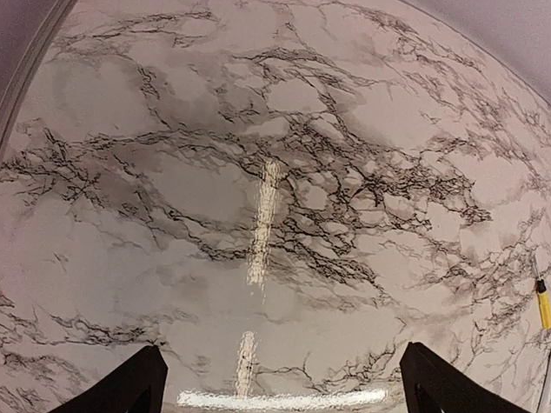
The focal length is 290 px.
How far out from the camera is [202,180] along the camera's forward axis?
9.08 inches

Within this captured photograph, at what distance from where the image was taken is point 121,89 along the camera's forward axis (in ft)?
0.738

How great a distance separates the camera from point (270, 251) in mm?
234

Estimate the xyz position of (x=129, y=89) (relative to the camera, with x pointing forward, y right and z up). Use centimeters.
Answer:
(22.7, -13.1, 10.5)

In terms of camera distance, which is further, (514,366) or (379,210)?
(514,366)

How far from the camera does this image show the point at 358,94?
285mm

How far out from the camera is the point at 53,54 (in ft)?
0.695

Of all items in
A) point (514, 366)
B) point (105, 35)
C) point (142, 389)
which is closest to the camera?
point (142, 389)

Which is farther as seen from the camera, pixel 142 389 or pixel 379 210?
pixel 379 210

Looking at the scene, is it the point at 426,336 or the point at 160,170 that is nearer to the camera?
the point at 160,170

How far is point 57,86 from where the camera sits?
0.210m

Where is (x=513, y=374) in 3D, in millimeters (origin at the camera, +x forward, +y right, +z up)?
(288, 356, -250)

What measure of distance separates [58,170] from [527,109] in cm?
71.1

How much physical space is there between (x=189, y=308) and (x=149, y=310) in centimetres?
3.1

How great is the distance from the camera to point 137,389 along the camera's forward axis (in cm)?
7.2

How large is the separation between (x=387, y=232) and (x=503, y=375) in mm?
308

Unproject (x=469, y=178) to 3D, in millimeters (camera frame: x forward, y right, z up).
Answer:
(310, 241, 36)

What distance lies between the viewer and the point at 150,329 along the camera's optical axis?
0.657 feet

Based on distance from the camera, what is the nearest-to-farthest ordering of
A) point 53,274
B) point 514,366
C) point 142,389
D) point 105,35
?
1. point 142,389
2. point 53,274
3. point 105,35
4. point 514,366

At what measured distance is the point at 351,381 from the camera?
0.231 meters

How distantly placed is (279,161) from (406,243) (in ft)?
0.482

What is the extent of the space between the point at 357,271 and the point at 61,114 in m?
0.304

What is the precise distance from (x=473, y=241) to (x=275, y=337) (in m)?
0.256
